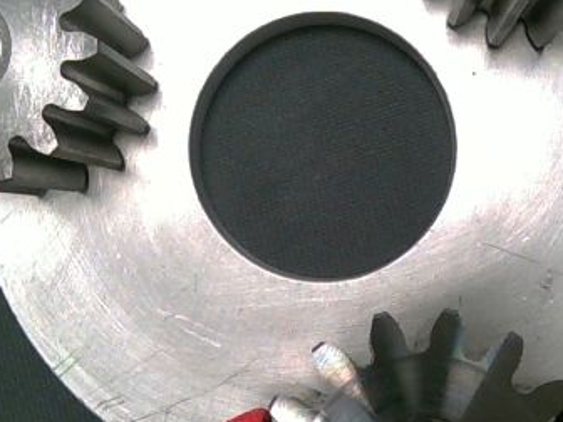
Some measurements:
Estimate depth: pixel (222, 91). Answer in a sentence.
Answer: The camera is 13.6 cm from pixel (222, 91).
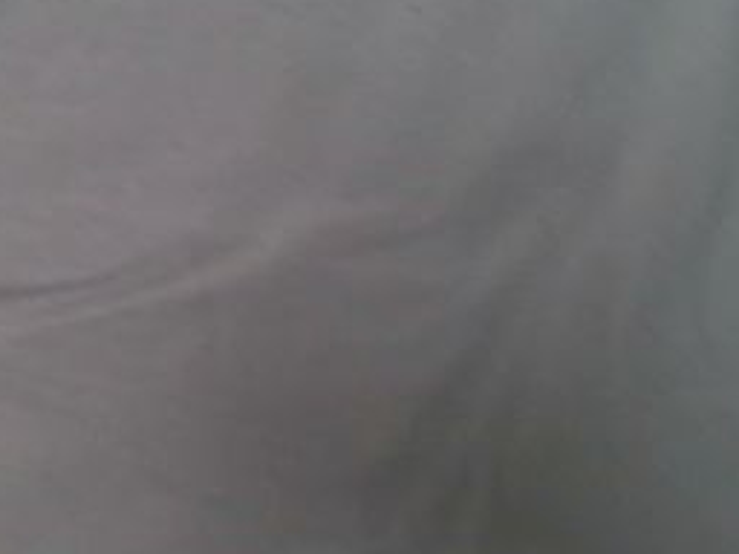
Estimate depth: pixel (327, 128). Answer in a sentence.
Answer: The camera is 26.0 cm from pixel (327, 128).
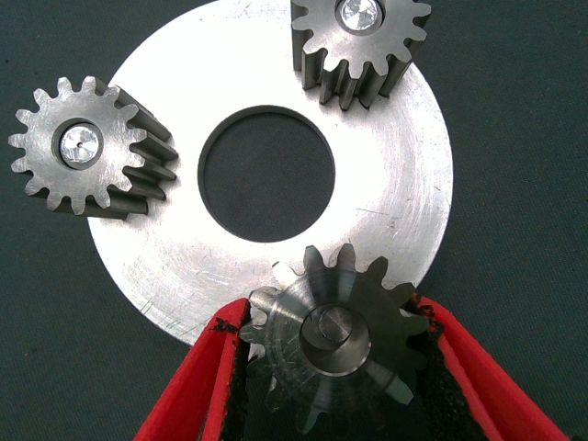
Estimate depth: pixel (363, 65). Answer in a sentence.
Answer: The camera is 11.0 cm from pixel (363, 65).
